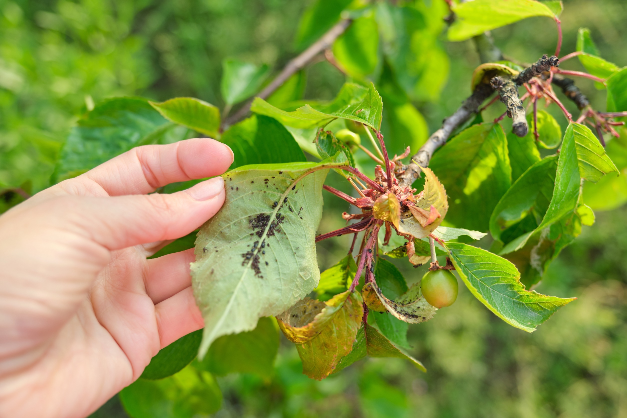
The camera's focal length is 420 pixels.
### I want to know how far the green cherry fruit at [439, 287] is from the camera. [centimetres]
16.2

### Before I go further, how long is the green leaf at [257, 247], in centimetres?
8.1

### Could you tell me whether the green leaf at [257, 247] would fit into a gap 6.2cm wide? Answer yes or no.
yes

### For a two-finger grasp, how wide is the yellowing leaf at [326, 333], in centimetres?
2.8

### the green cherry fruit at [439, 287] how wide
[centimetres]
1.4

